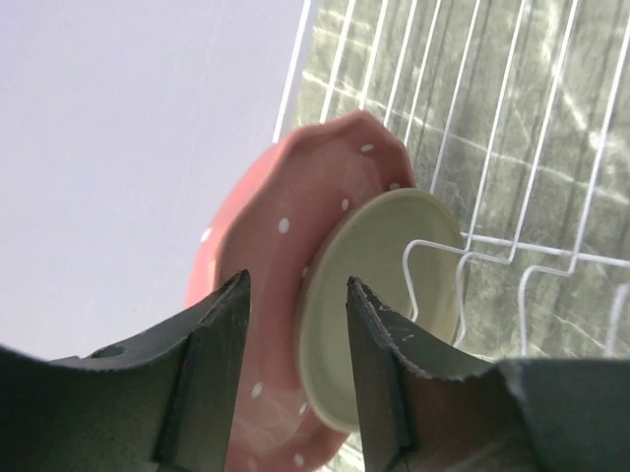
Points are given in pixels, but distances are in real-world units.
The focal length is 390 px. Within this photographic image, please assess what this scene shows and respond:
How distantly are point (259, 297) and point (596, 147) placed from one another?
22.3 centimetres

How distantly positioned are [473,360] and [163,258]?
1.032ft

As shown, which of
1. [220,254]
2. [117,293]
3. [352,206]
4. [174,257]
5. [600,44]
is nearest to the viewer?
[220,254]

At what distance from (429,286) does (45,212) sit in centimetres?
26.2

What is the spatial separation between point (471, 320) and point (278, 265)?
16.2 centimetres

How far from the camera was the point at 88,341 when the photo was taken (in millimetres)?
311

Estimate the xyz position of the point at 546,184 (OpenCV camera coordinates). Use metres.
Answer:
(0.151, -0.035, 0.247)

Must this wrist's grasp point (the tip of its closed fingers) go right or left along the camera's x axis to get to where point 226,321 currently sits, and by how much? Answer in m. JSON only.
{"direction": "left", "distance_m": 0.019}

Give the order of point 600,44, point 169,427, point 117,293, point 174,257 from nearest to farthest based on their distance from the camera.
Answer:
point 169,427
point 600,44
point 117,293
point 174,257

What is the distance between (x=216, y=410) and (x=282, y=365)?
0.299 feet

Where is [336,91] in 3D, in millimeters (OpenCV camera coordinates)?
(21, -137, 358)

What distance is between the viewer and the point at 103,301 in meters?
0.312

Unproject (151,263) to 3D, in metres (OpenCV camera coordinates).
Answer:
(-0.141, 0.021, 0.334)

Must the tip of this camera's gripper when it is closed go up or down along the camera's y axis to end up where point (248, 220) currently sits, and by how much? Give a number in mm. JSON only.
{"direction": "up", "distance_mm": 24}

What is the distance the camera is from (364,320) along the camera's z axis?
9.9cm

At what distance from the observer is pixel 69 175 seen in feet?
0.882

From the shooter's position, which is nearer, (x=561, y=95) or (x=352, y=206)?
(x=352, y=206)

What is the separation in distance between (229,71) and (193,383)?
0.318 m

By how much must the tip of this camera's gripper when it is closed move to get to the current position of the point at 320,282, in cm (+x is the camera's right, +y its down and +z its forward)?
(0.9, 0.4, 3.8)

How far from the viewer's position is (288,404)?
19.8 centimetres

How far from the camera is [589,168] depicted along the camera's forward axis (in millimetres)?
235

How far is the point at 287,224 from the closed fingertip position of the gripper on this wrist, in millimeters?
33

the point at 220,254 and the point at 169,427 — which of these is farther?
the point at 220,254

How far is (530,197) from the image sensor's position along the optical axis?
0.813ft

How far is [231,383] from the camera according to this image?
0.116 meters

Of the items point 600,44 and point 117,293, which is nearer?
point 600,44

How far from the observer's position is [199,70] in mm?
318
